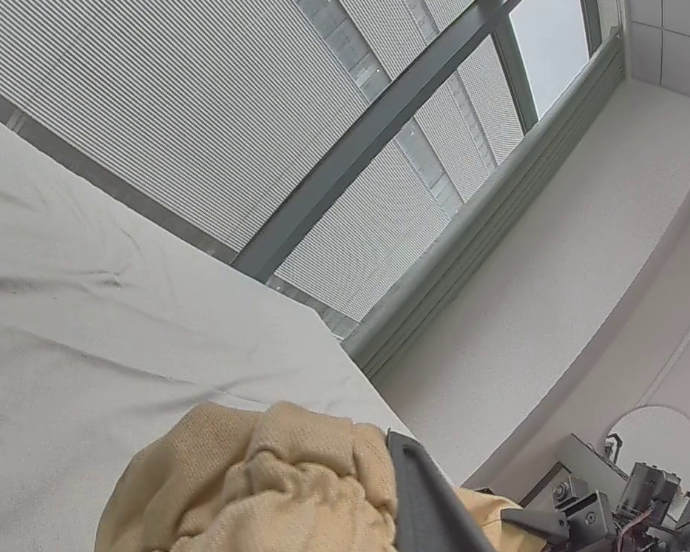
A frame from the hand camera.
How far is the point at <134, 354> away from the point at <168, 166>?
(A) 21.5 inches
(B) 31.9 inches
(B) 31.9 inches
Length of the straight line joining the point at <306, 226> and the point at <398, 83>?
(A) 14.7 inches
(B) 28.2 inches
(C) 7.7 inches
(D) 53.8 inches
(B) 28.2 inches
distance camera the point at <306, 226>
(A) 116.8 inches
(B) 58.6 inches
(B) 58.6 inches
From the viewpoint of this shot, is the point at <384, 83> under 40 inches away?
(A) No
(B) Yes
(A) No
